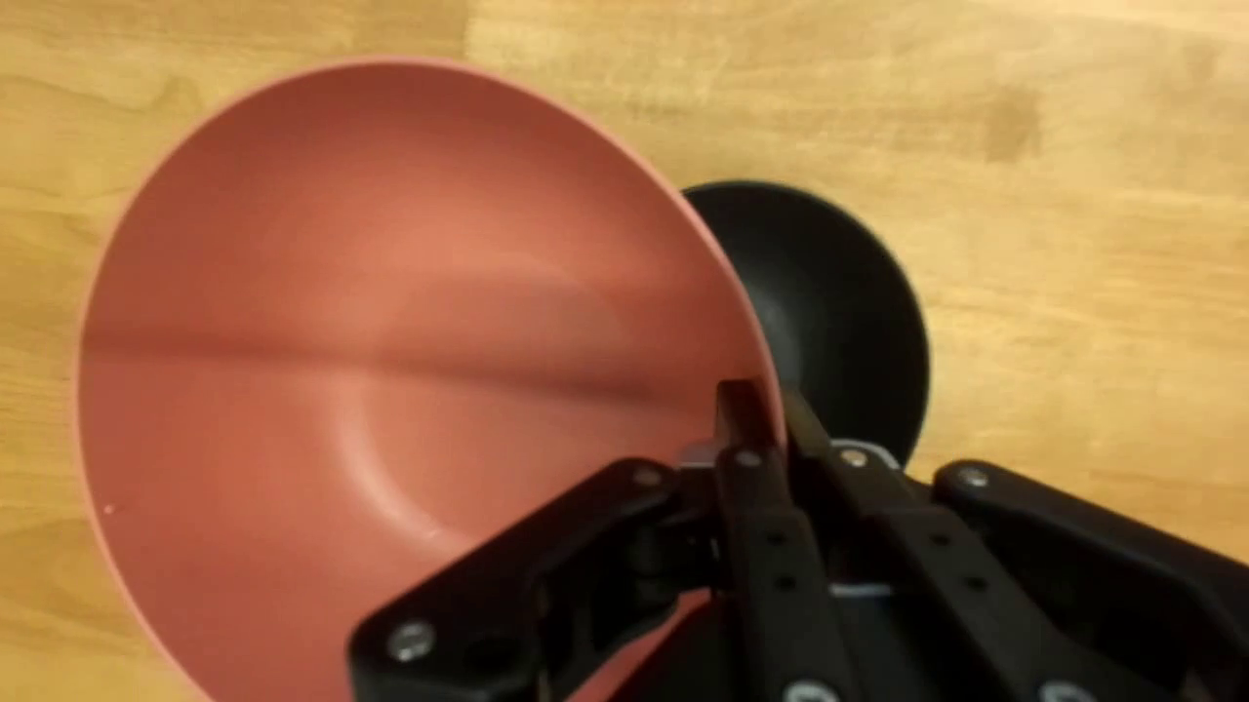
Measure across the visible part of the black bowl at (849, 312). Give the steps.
True size ~ 14.7 cm
Edge pixels: (767, 183), (910, 457)
Size in pixels = sqrt((910 - 767)**2 + (457 - 183)**2) = 309 px
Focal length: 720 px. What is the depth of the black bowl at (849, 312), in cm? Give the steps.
Depth = focal length * true size / size in pixels = 720 * 14.7 / 309 = 34.3 cm
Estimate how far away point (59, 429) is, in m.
0.368
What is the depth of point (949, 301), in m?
0.383
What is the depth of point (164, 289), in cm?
17.7
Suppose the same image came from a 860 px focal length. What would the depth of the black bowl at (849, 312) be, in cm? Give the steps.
Depth = focal length * true size / size in pixels = 860 * 14.7 / 309 = 40.9 cm
